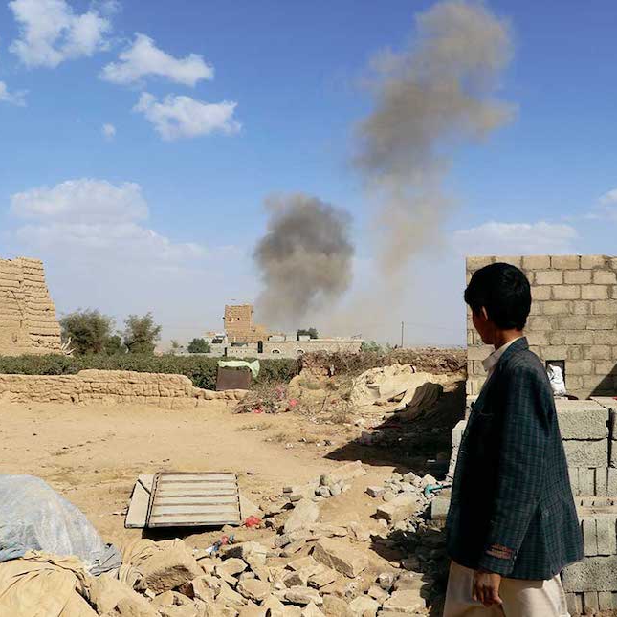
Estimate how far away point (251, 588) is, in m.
4.930
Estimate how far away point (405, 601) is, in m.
4.648
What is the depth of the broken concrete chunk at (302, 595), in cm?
476.2
